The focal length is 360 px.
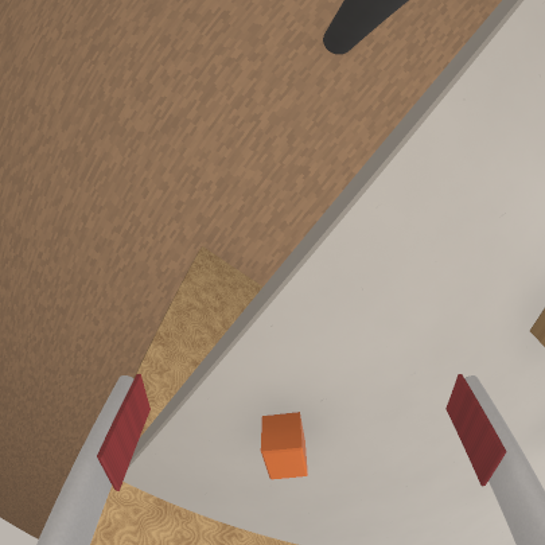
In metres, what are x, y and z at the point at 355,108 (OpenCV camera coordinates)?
(0.245, -0.487, 0.974)

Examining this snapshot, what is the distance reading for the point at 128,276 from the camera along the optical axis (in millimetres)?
1216

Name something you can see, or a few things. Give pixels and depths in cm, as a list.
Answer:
- block (284, 446): 21.1 cm

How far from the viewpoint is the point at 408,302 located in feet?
0.659

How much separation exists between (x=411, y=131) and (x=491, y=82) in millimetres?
56

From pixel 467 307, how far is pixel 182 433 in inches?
8.73

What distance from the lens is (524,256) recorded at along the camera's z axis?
0.187 metres

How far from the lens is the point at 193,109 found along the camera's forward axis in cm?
98.4

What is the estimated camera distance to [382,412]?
239mm

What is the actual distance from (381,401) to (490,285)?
0.108m

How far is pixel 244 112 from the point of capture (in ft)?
3.240

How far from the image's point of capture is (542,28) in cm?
12.9

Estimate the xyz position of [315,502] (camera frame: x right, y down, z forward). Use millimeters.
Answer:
(39, 219, 294)

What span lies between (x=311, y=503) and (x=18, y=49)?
1469 mm

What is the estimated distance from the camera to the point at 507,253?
187 millimetres
